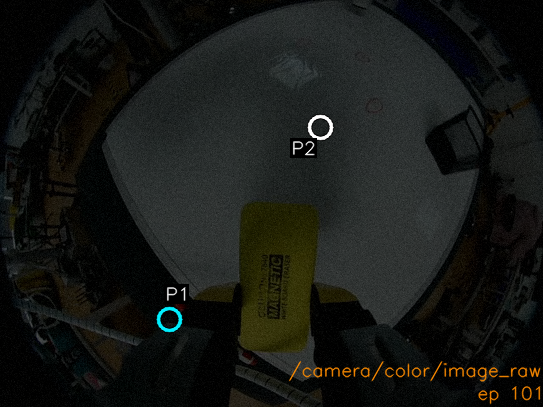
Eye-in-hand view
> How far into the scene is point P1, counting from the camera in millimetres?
195
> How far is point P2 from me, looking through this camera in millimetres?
199
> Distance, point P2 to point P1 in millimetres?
342
